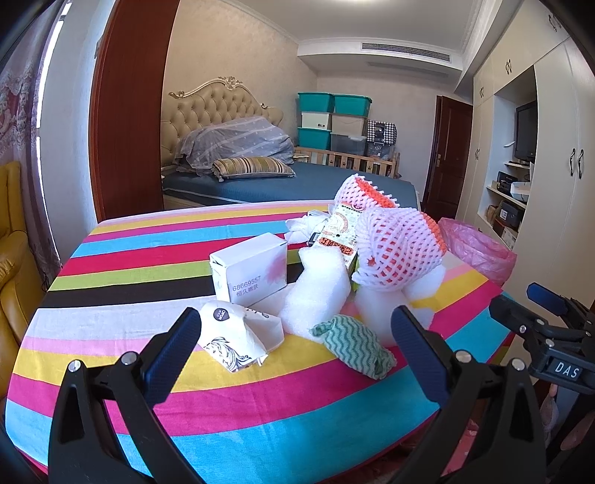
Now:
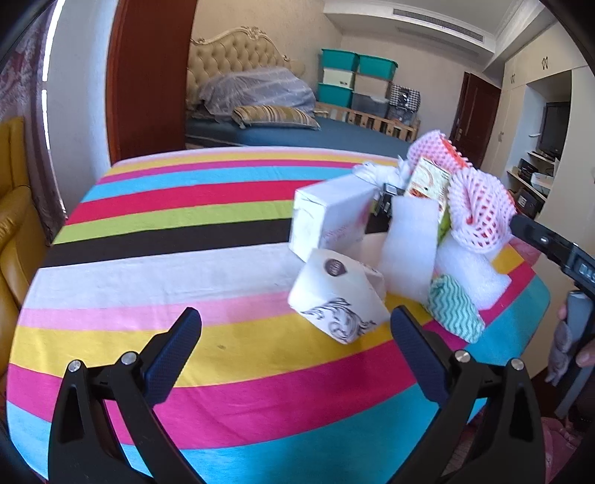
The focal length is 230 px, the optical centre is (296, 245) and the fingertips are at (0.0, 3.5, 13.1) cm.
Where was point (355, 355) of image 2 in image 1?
[250, 383]
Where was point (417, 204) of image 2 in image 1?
[320, 252]
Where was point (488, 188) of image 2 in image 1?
[386, 226]
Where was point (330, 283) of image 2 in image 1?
[217, 326]
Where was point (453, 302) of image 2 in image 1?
[348, 341]
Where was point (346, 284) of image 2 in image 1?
[227, 326]
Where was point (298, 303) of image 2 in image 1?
[199, 340]
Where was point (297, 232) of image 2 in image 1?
[215, 286]
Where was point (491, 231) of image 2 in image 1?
[390, 268]
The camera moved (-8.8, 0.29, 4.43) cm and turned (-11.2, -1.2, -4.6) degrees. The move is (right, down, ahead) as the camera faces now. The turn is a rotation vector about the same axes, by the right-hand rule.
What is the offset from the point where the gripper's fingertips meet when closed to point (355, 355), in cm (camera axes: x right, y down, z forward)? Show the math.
Match in image 1: (250, 383)
Lens distortion: too large to triangulate
Estimated depth ≈ 15.0 cm
Right of the camera ≈ 4.3 cm
Down from the camera ≈ 8.0 cm
Offset = (right, down, depth) − fingertips = (4.3, 8.0, 15.0) − (0.0, 3.5, 13.1) = (4.3, 4.5, 1.9) cm
Would closing now pinch that exact spot? no
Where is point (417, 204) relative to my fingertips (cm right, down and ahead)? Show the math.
Match in image 1: (320, 252)
Lens distortion: too large to triangulate
Estimated depth ≈ 20.6 cm
Right of the camera ≈ 12.1 cm
Down from the camera ≈ -4.1 cm
Offset = (right, down, depth) − fingertips = (12.1, -4.1, 20.6) − (0.0, 3.5, 13.1) = (12.1, -7.6, 7.5) cm
Would closing now pinch that exact spot? no
